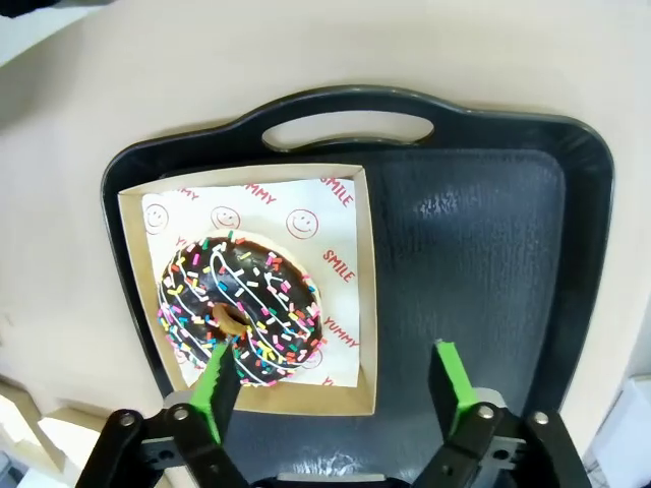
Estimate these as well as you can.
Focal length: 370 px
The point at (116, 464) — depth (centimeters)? 6.9 centimeters
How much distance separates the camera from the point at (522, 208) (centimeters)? 18.5 centimeters
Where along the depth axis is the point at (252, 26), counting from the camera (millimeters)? 169 millimeters
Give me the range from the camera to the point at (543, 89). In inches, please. 6.4 inches
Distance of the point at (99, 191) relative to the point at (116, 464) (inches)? 7.9 inches
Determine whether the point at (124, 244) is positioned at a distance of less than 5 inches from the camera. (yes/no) no
